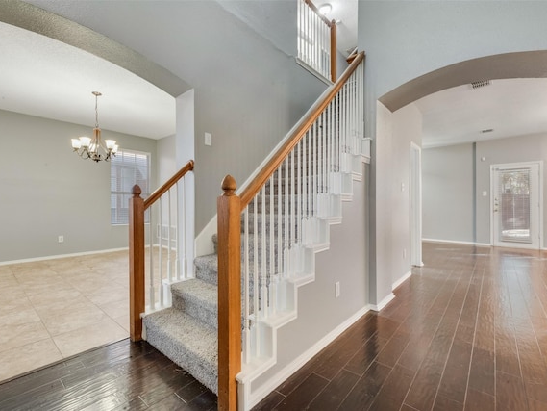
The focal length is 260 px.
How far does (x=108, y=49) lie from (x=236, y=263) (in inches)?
77.3

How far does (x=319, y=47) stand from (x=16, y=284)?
5740 mm

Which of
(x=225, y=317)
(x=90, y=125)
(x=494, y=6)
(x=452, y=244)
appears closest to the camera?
(x=225, y=317)

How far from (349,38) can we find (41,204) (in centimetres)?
670

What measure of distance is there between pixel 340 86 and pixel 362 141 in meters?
0.64

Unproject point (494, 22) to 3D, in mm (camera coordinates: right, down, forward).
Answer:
(1792, -1486, 2194)

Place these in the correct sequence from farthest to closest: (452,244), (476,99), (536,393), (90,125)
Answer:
(452,244), (90,125), (476,99), (536,393)

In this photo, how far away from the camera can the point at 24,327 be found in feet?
7.40

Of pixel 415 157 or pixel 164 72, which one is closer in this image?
pixel 164 72

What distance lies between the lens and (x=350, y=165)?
2474 millimetres

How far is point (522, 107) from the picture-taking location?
15.5 ft

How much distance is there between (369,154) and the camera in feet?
9.08

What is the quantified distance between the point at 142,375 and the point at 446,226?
8235 mm

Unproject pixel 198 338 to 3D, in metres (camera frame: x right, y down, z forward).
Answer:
(-0.52, 0.92, 1.78)

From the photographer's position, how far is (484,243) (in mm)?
6999

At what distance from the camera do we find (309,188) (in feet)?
6.29

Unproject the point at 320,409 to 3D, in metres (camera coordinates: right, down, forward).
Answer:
(0.26, 1.12, 1.44)

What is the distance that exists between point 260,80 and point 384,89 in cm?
144

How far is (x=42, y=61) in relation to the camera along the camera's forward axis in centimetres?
299

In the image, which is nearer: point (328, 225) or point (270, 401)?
point (270, 401)

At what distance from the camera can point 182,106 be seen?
255 centimetres

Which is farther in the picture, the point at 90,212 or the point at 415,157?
the point at 90,212

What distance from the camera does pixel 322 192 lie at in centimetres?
218
